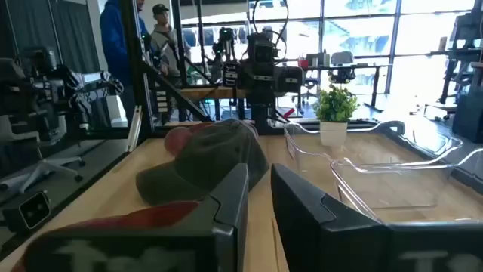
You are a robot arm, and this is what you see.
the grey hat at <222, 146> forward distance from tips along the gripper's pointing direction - 31.9 cm
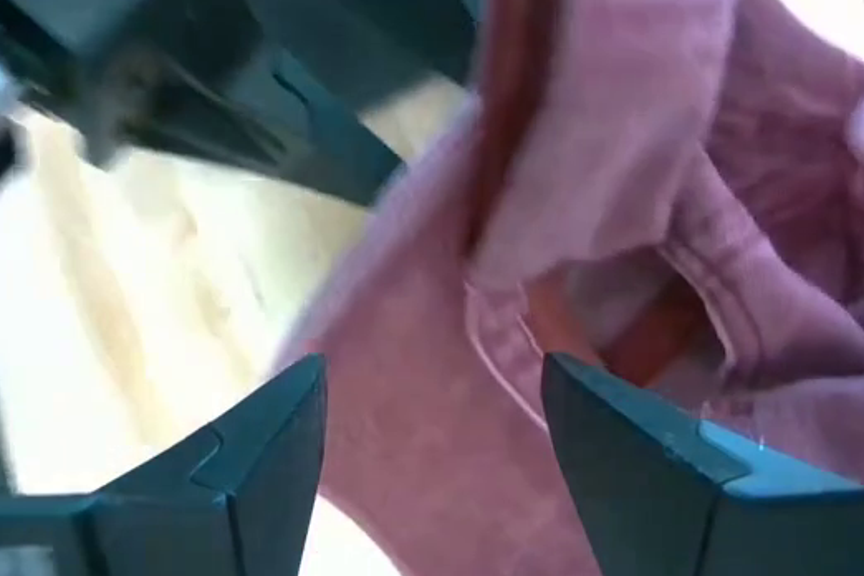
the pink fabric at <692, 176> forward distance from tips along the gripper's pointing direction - 5.3 cm
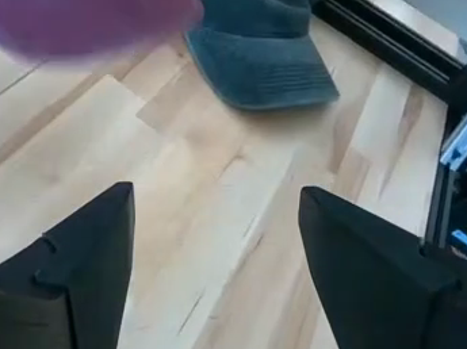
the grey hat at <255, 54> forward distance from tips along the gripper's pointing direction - 31.9 cm
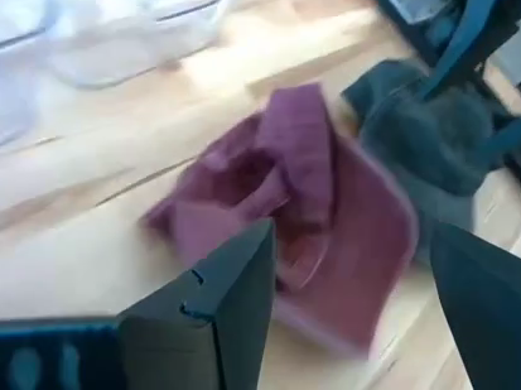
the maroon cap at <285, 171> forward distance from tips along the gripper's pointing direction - 19.9 cm
